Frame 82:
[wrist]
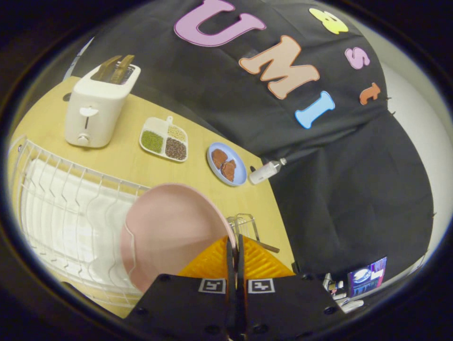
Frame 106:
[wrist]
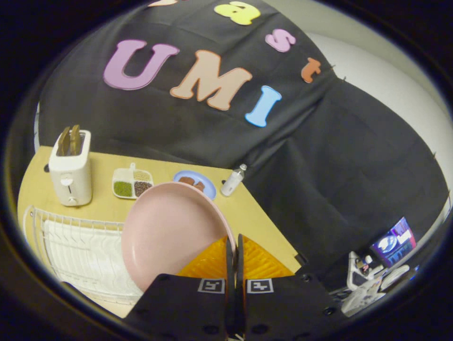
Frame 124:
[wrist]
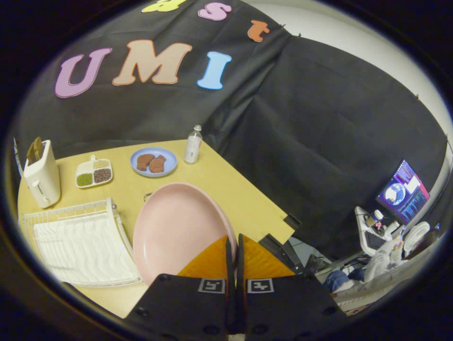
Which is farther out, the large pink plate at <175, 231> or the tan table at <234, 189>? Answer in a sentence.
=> When the large pink plate at <175, 231> and the tan table at <234, 189> are compared by camera distance, the farther is the tan table.
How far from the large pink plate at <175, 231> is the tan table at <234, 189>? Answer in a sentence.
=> Going straight from the tan table at <234, 189> to the large pink plate at <175, 231> covers 0.519 meters.
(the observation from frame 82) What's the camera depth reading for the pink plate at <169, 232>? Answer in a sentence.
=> The depth at the pink plate at <169, 232> is 0.197 meters.
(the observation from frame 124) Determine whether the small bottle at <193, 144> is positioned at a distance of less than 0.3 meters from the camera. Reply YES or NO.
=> NO
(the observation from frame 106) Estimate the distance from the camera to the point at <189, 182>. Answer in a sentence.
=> The z-distance from the camera to the point at <189, 182> is 0.709 meters.
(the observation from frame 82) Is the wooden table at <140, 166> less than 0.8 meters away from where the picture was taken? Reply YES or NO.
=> YES
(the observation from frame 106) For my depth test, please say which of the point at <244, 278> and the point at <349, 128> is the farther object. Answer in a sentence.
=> Between the point at <349, 128> and the point at <244, 278>, the one that lies farther from the camera is the point at <349, 128>.
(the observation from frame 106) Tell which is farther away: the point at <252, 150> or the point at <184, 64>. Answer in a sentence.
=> Measured from the camera, the farther of the point at <252, 150> and the point at <184, 64> is the point at <252, 150>.
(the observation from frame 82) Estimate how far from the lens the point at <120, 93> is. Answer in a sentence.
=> Seen from the camera, the point at <120, 93> lies at a depth of 0.211 meters.
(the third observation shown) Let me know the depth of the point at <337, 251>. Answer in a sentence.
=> As far as I can tell, the point at <337, 251> is 0.864 meters from the camera.
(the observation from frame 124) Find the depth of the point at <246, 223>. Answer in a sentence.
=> The range from the camera to the point at <246, 223> is 0.546 meters.
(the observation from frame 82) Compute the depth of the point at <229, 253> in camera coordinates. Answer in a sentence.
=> In camera coordinates, the point at <229, 253> has a depth of 0.100 meters.
